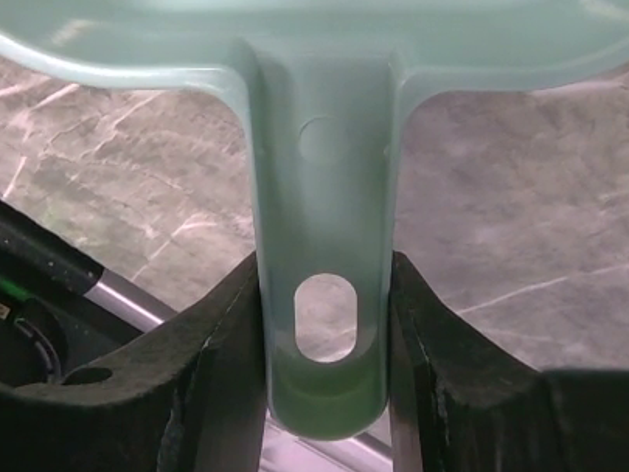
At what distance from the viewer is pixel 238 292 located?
118mm

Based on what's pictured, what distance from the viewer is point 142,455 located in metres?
0.07

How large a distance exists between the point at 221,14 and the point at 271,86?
0.02m

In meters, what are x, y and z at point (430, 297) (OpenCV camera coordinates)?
(0.022, 0.011, 0.113)

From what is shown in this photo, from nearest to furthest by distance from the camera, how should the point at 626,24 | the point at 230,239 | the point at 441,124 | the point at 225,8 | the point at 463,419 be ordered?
the point at 463,419 < the point at 626,24 < the point at 225,8 < the point at 441,124 < the point at 230,239

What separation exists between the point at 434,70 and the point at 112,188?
118mm

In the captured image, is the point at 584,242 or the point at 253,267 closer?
the point at 253,267

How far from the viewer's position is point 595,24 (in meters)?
0.10

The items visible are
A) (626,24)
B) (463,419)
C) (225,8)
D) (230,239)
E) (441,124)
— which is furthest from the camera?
(230,239)

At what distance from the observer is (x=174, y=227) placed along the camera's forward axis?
0.633ft

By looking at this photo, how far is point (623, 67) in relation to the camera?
155 mm

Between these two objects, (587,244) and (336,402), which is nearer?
(336,402)

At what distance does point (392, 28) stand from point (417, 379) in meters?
0.06

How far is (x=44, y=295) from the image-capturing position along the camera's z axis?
8.00 inches

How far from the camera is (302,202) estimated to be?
0.368 feet

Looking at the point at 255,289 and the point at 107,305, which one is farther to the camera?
the point at 107,305

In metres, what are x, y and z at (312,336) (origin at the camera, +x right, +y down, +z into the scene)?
(0.000, 0.037, 0.229)

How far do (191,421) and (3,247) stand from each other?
0.14m

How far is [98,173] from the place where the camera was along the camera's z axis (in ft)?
0.59

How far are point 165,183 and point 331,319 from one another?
0.08 meters

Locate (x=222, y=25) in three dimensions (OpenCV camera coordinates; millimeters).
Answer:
(-17, -39, 110)

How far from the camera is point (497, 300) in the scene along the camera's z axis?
217mm

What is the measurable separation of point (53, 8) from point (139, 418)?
7.8 cm
